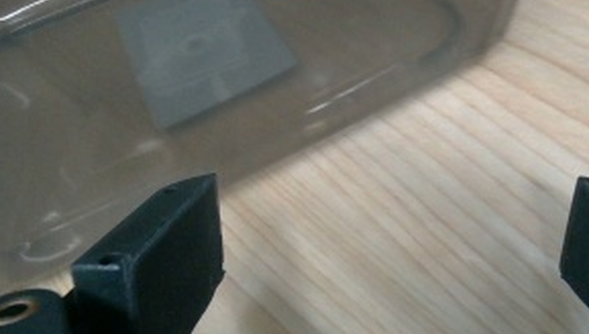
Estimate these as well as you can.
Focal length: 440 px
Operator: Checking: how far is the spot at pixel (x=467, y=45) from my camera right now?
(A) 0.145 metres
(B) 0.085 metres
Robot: A
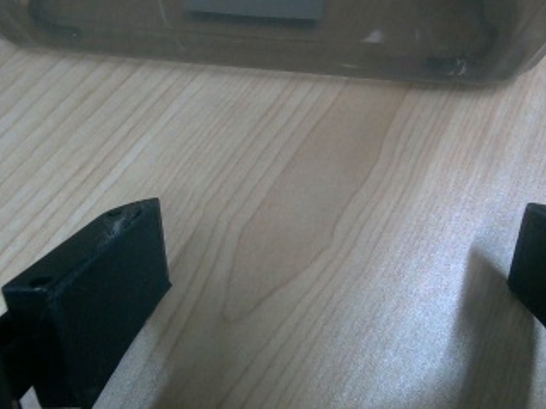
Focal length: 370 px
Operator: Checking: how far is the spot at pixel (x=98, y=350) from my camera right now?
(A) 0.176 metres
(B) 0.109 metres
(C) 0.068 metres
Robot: C
